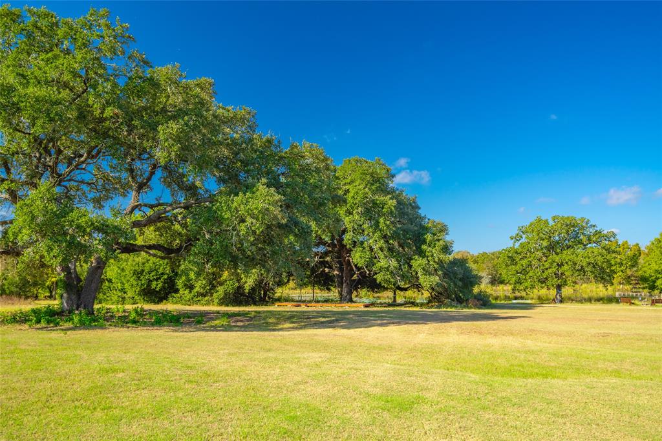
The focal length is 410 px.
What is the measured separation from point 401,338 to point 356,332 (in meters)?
2.14

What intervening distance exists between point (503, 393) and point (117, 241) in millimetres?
12996

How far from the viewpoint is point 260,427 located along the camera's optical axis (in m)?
4.61

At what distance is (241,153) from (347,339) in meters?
9.67

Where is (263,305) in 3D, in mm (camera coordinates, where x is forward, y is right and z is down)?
(32344, -5354, 6737)

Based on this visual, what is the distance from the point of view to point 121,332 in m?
12.6

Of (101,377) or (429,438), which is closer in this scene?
(429,438)

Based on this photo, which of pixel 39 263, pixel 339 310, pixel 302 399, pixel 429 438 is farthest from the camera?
pixel 339 310

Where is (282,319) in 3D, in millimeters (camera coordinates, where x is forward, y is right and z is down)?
(19188, -2295, 4635)

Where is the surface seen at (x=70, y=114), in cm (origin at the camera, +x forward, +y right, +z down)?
(1389, -888, -360)

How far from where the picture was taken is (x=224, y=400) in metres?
5.47

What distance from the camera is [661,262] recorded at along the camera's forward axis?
4238cm

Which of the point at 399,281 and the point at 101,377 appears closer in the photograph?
the point at 101,377

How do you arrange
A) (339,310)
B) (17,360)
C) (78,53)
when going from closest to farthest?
(17,360)
(78,53)
(339,310)

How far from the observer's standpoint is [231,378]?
21.8ft

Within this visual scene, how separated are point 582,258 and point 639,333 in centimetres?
3215

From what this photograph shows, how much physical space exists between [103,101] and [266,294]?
2344 centimetres

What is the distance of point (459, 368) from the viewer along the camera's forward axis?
7973 millimetres

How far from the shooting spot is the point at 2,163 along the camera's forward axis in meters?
16.4

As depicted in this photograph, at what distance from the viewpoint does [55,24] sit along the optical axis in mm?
15352

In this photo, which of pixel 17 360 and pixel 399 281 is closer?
pixel 17 360

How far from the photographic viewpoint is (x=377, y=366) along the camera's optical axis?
7.92 meters

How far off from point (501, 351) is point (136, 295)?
2849 cm
